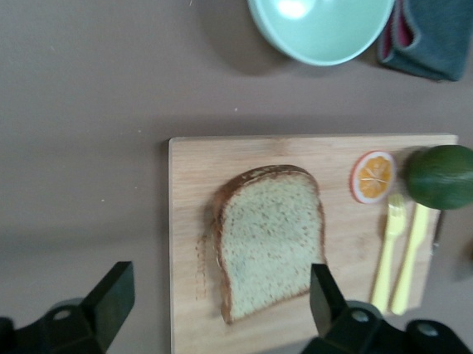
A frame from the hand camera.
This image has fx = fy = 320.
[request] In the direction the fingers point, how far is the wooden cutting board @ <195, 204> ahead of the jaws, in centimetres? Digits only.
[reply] 12.0
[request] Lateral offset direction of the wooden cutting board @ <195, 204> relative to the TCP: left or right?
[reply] left
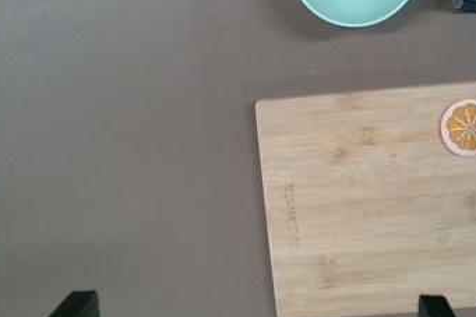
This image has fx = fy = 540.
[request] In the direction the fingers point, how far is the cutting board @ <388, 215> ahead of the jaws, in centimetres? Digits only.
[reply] 38.4
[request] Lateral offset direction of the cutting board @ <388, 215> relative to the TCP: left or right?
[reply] right
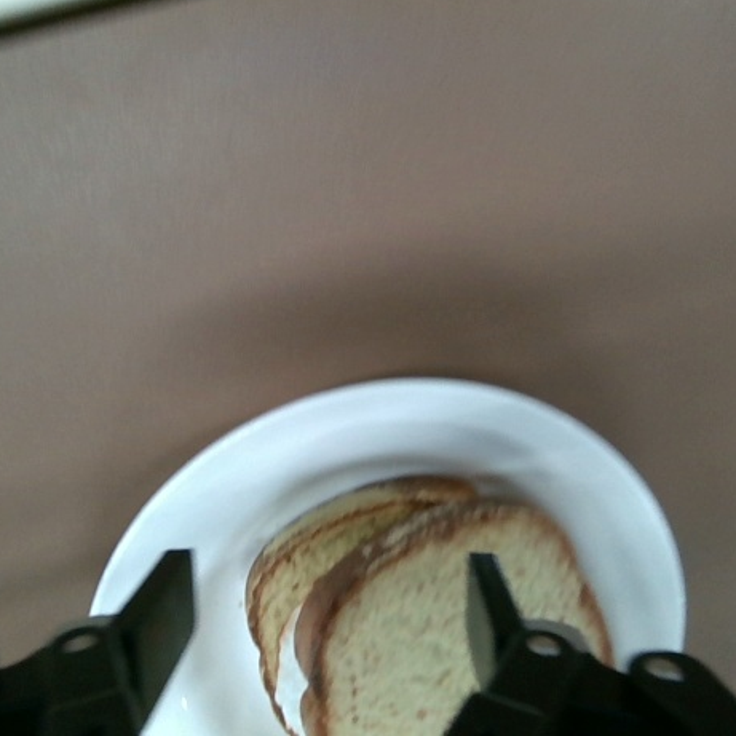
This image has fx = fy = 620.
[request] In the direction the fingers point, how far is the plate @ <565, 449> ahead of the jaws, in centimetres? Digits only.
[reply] 5.6
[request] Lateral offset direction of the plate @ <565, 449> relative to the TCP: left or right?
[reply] right
